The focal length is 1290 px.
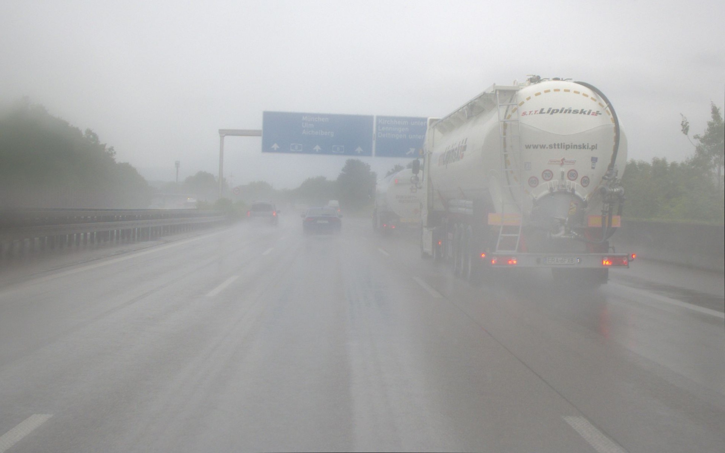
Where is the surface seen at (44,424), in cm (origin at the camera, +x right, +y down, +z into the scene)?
(-216, 138, 886)

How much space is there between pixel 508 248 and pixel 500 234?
26cm

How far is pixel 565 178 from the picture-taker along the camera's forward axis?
20.9 m

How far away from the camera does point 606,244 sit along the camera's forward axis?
2134 centimetres

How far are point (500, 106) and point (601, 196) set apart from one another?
86.1 inches

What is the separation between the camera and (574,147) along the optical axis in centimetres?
2096

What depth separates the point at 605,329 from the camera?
20960 mm

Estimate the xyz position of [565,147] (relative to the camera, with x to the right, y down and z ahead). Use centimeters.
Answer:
(334, -121, 2100)

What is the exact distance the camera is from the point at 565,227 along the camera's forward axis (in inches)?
837

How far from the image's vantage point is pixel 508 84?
21197 millimetres

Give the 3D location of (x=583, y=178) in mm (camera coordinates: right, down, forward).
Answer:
(3612, -696, 20932)

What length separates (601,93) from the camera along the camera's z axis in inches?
832

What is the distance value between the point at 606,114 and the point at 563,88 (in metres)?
0.83

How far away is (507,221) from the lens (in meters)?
21.4

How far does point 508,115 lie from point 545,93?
28.6 inches

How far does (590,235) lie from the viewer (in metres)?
21.3

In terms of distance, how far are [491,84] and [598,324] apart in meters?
4.30

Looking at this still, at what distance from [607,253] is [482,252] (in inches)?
81.8
